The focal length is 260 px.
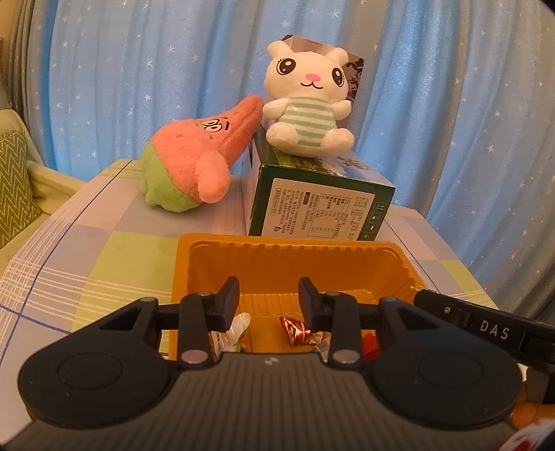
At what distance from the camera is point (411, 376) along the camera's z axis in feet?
0.154

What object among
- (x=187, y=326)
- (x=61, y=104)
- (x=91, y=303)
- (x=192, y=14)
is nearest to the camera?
(x=187, y=326)

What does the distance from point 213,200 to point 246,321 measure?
17.3cm

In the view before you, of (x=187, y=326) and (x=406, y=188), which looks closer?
(x=187, y=326)

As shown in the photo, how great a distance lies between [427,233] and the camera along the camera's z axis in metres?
0.537

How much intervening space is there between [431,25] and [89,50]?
1.081m

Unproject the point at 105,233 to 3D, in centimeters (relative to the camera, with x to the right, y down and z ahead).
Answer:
(-23.5, 2.0, 31.6)

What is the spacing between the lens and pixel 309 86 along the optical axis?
30.5cm

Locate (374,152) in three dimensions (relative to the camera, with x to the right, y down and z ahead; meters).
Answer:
(0.293, -0.189, 0.679)

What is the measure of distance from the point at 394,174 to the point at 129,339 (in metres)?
0.756

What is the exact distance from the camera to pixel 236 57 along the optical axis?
1.921ft

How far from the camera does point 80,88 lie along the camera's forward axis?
2.221 ft

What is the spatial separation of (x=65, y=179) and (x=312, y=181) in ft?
2.885

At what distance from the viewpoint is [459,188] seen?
25.88 inches

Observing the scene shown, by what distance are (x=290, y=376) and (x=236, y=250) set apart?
212 mm

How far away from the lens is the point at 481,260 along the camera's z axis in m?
0.757

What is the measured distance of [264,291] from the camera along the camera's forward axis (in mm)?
291

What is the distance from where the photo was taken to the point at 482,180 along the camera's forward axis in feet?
1.938

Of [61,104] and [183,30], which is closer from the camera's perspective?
[183,30]

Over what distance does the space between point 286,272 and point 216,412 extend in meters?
0.247

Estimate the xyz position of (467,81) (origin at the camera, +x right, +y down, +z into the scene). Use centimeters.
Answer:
(53.8, -37.8, 47.5)

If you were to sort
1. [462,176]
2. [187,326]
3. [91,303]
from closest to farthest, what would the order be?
[187,326], [91,303], [462,176]

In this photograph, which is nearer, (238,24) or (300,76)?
(300,76)
